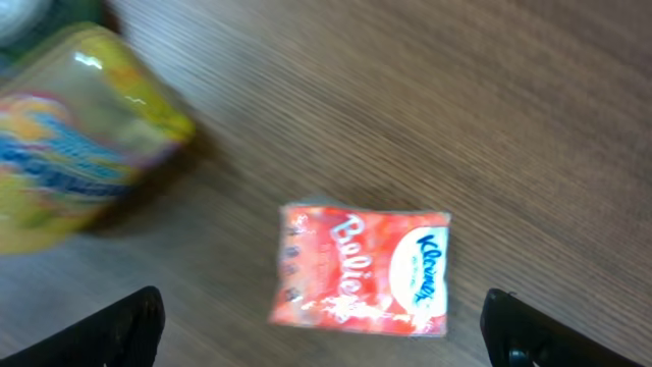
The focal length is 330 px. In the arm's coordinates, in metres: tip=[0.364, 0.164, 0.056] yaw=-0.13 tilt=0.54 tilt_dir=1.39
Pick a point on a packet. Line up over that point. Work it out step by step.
Packet: pixel (363, 256)
Going straight down, the gripper lands at: (319, 280)
Offset right in the picture ≈ 0.017 m
Offset up in the picture ≈ 0.009 m
Picture right, in the arm's axes = (cos(yaw), sin(yaw)) = (cos(-0.13), sin(-0.13)) = (0.992, -0.130)
Picture up, in the arm's axes = (-sin(yaw), cos(yaw)) = (0.130, 0.992)
Move = offset right × picture right + offset up × picture up = 0.017 × (0.992, -0.130) + 0.009 × (0.130, 0.992) = (0.018, 0.007) m
Goal = tip + move = (0.364, 0.164) + (0.018, 0.007) = (0.382, 0.171) m
Distance to move = √(0.018² + 0.007²) = 0.019 m
Lined up before the move (within 0.02 m)? 0.019 < 0.02, so yes
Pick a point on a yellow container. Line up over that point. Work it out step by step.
Yellow container: pixel (94, 123)
Going straight down, the gripper lands at: (319, 280)
Offset right in the picture ≈ -0.084 m
Offset up in the picture ≈ 0.058 m
Picture right, in the arm's axes = (cos(yaw), sin(yaw)) = (cos(-0.13), sin(-0.13)) = (0.992, -0.130)
Picture up, in the arm's axes = (-sin(yaw), cos(yaw)) = (0.130, 0.992)
Move = offset right × picture right + offset up × picture up = -0.084 × (0.992, -0.130) + 0.058 × (0.130, 0.992) = (-0.076, 0.068) m
Goal = tip + move = (0.364, 0.164) + (-0.076, 0.068) = (0.288, 0.232) m
Distance to move = √((-0.076)² + 0.068²) = 0.102 m
Lined up before the move (within 0.02 m)? 0.102 ≥ 0.02, so no
